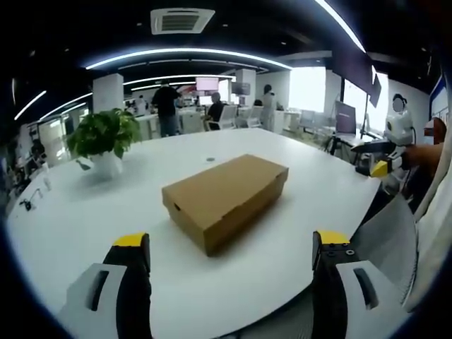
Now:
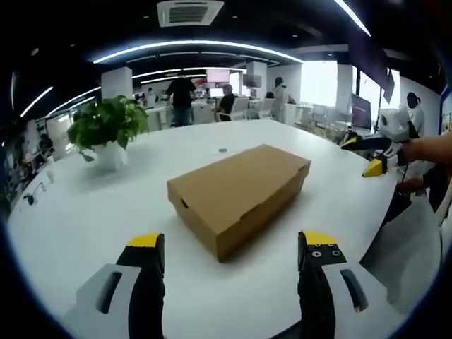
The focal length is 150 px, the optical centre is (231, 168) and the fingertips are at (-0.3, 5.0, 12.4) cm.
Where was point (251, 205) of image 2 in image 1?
[232, 207]
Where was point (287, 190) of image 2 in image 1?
[265, 194]
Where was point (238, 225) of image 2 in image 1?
[221, 224]
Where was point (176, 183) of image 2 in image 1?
[169, 190]
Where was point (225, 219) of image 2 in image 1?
[211, 218]
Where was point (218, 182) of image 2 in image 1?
[205, 189]
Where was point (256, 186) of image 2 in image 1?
[237, 191]
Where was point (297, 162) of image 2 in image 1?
[275, 170]
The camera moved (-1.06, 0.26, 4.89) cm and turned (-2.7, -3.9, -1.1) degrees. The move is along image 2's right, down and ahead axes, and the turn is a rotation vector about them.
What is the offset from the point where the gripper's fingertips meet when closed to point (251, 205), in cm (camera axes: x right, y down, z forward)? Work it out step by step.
In image 1: (232, 207)
Lens distortion: small
Corrected for the turn = (232, 207) rotated by (2.7, 3.9, 1.1) degrees = (241, 200)
Parallax in x = 241 − 251 = -10 px
Pixels from centre = 241 − 231 = 10 px
Depth = (focal length × move right − pixels from centre × move ahead) ÷ parallax = (150 × (-1.06) − 10 × 4.89) ÷ (-10) = (-159 − 48.9) ÷ (-10) = -207.9 ÷ (-10) = 20.8 cm
Right of the camera ≈ 2.8 cm
Down from the camera ≈ 5.4 cm
Offset = (right, down, depth) − fingertips = (2.8, 5.4, 20.8) − (-0.3, 5.0, 12.4) = (3.1, 0.4, 8.4) cm
Between the fingers? no
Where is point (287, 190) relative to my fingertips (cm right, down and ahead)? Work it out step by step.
In image 1: (265, 194)
Lens distortion: too large to triangulate
Estimated depth ≈ 28.3 cm
Right of the camera ≈ 11.1 cm
Down from the camera ≈ 4.4 cm
Offset = (right, down, depth) − fingertips = (11.1, 4.4, 28.3) − (-0.3, 5.0, 12.4) = (11.4, -0.6, 15.9) cm
Between the fingers? no
